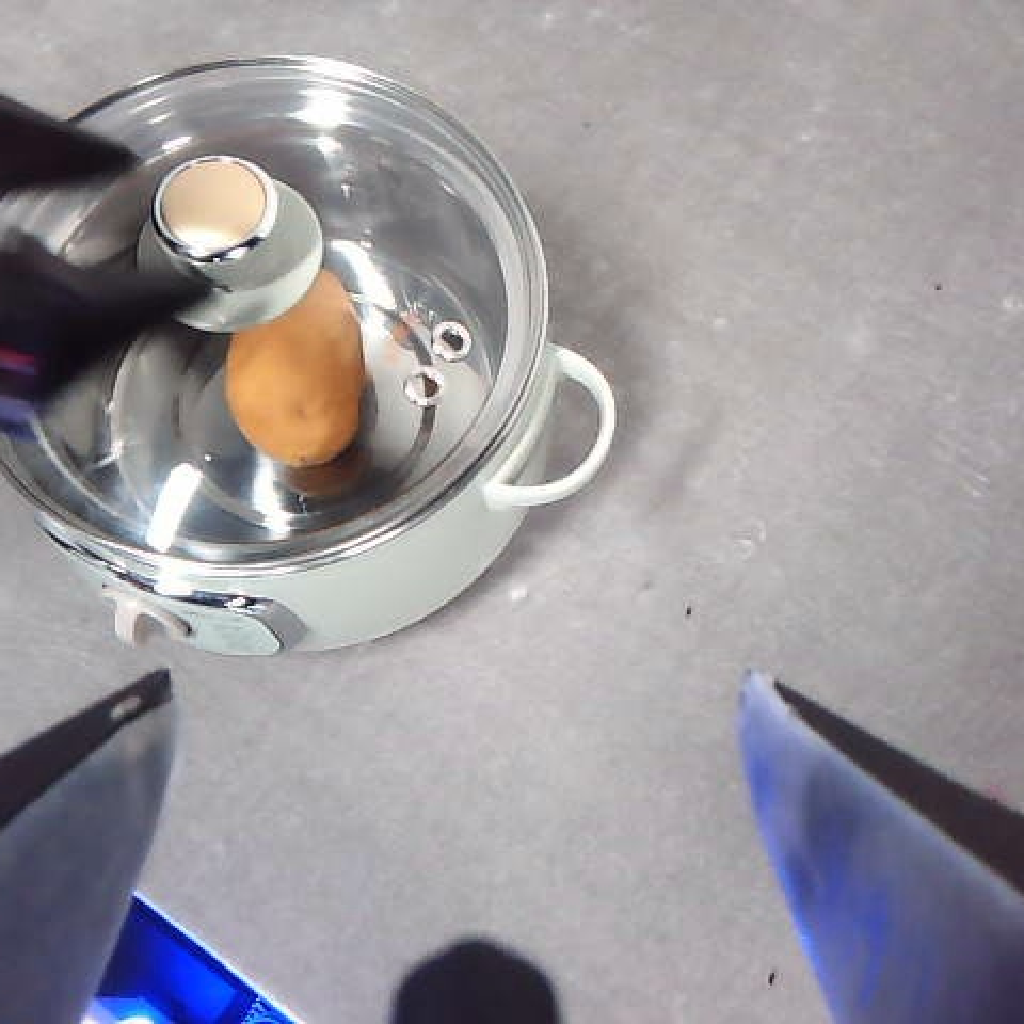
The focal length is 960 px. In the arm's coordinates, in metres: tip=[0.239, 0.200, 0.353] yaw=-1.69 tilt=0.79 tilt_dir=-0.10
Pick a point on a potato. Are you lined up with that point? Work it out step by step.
Potato: pixel (297, 374)
Where the gripper would land if lowered straight down: (464, 867)
Gap right in the image: about -0.076 m
Gap up in the image: about 0.194 m
Image right, in the arm's axes = (cos(yaw), sin(yaw)) = (cos(-1.69), sin(-1.69)) = (-0.119, -0.993)
Image up, in the arm's axes = (-sin(yaw), cos(yaw)) = (0.993, -0.119)
Move = gap right * image right + gap up * image up = -0.076 * (-0.119, -0.993) + 0.194 * (0.993, -0.119) = (0.202, 0.052) m
Goal = tip + move = (0.239, 0.200) + (0.202, 0.052) = (0.441, 0.252) m
Length of the move = sqrt(0.202^2 + 0.052^2) = 0.209 m
Lined up (within 0.02 m)? 0.209 >= 0.02, so no
